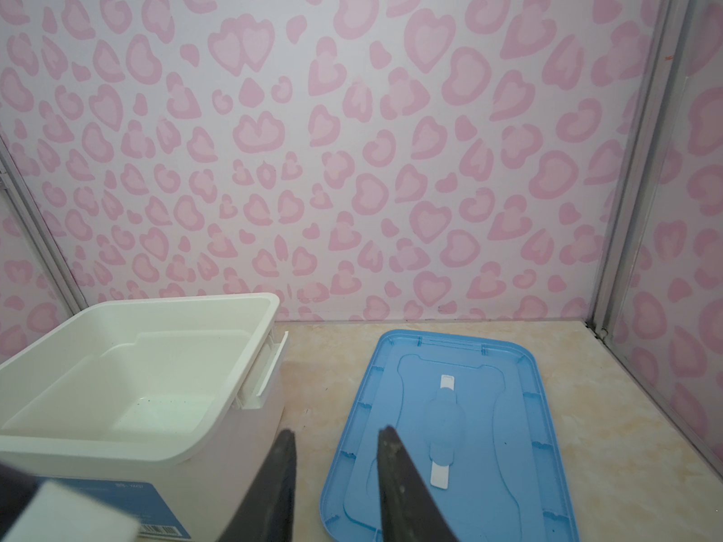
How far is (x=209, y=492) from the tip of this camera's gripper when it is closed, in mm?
252

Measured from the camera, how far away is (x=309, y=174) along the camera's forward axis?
22.33 inches

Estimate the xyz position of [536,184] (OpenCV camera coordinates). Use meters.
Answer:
(0.288, -0.135, 0.537)

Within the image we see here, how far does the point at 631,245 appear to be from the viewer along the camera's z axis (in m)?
0.530

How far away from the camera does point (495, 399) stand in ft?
1.458

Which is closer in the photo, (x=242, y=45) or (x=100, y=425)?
(x=100, y=425)

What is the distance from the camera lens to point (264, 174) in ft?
1.887

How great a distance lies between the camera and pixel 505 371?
1.595ft

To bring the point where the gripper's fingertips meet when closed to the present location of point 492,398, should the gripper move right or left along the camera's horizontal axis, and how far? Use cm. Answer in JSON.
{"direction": "right", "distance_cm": 19.2}

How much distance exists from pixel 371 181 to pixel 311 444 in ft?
1.356

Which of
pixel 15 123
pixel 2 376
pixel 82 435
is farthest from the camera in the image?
pixel 15 123

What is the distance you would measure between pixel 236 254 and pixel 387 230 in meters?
0.332

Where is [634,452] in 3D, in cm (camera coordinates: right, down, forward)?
(30.8, 19.4, 37.5)

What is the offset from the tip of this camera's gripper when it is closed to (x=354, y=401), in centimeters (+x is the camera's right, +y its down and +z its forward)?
(-0.2, 12.9, 35.2)

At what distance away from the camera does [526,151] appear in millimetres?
518

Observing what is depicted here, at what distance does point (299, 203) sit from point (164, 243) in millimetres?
342

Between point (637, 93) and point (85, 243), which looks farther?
point (85, 243)

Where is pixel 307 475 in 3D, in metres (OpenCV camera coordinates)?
(-0.069, 0.238, 0.372)

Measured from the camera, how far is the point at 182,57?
0.510 metres

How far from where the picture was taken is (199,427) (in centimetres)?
23.2

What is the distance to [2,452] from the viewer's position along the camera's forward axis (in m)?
0.226

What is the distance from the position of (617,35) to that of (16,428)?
912mm

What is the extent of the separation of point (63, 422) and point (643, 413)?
2.507 feet

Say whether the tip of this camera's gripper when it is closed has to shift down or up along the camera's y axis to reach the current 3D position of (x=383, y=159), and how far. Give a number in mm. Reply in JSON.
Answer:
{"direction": "up", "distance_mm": 236}

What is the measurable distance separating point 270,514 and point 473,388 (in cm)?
45.7

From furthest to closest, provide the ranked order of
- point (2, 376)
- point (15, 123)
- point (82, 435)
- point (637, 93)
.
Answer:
point (15, 123) > point (637, 93) > point (82, 435) > point (2, 376)

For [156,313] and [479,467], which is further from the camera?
[156,313]
